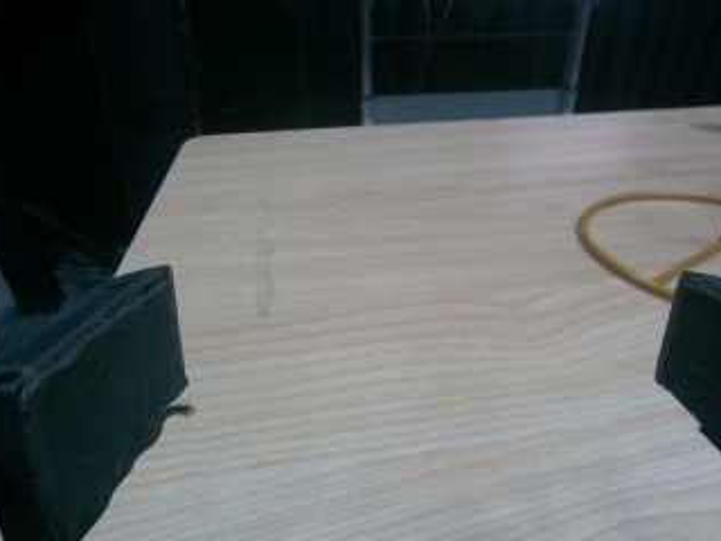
depth of point (431, 289)
Round it.
25 centimeters
If I'm looking through this camera, how far away is point (230, 77)? Round it.
183 centimeters
As seen in the photo, which lies farther from the camera: point (539, 102) or point (706, 494)?
Point (539, 102)
Depth to point (659, 161), please. Round it.
42 centimeters
